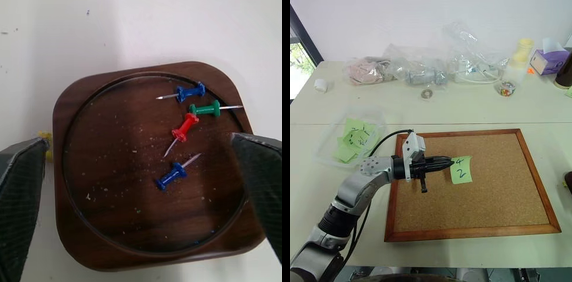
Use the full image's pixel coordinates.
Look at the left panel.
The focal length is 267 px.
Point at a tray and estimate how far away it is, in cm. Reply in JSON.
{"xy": [105, 238], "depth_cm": 11.5}
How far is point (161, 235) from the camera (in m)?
0.116
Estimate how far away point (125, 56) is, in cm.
16.5
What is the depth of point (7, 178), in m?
0.067
